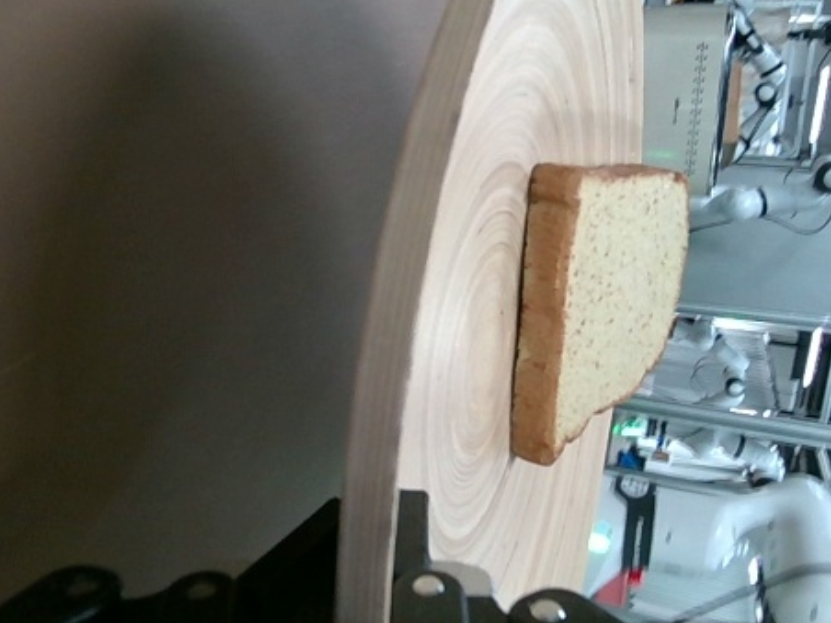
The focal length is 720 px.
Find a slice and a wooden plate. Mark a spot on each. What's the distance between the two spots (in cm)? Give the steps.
Slice: at (609, 226), depth ≈ 25.0 cm
Wooden plate: at (535, 67), depth ≈ 21.1 cm
Offset across the image ≈ 5.6 cm
Depth offset = 25.0 - 21.1 = 3.9 cm
Straight-line distance = √(offset across the image² + depth offset²) = √(5.6² + 3.9²) = 6.8 cm
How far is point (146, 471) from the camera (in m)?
0.201
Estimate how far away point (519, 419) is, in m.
0.246
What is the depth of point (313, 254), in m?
0.284
